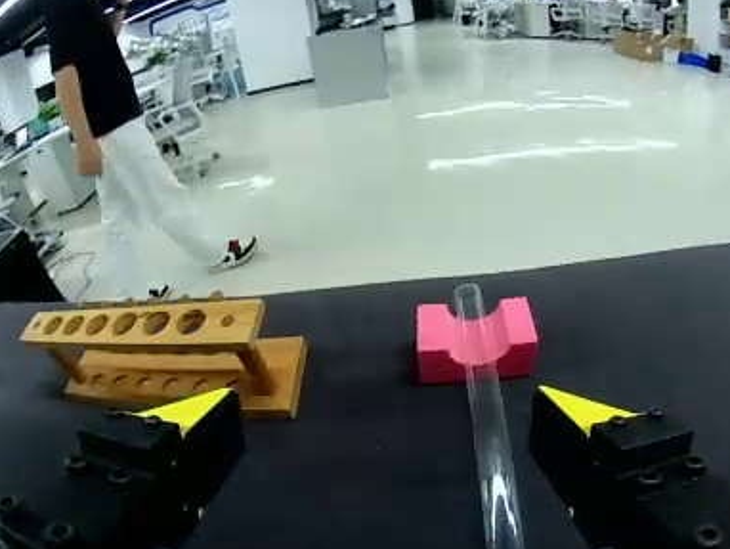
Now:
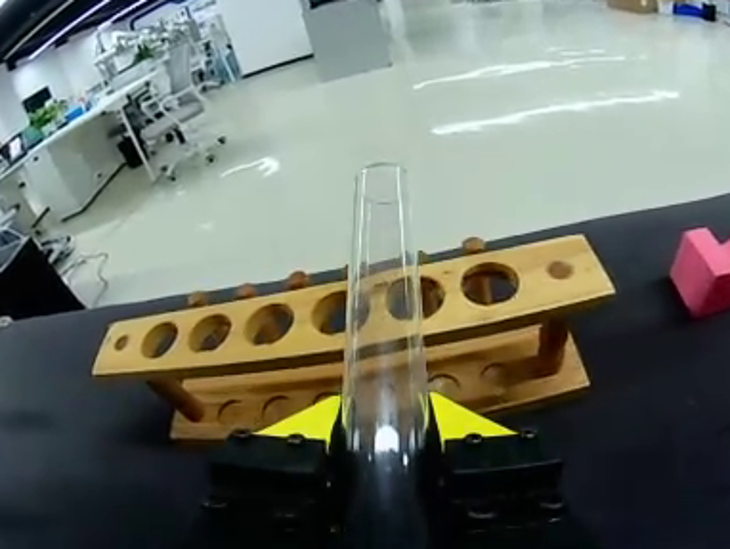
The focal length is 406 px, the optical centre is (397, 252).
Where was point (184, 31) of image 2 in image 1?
[195, 42]
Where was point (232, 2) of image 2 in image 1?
[243, 18]
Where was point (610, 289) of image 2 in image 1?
[246, 340]
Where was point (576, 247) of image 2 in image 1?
[253, 307]
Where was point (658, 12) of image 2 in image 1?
[663, 60]
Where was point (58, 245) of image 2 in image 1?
[50, 239]
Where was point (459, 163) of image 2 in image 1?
[431, 201]
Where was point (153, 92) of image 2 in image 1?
[157, 101]
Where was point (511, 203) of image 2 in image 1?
[472, 245]
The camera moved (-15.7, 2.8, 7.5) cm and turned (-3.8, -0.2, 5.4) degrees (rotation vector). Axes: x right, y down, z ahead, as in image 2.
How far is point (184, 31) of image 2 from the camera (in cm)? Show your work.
Same point in image 1: (195, 42)
Lens distortion: too large to triangulate
Depth: about 391.9 cm
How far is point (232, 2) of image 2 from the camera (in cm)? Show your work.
Same point in image 1: (243, 18)
Lens distortion: too large to triangulate
Depth: about 381.4 cm
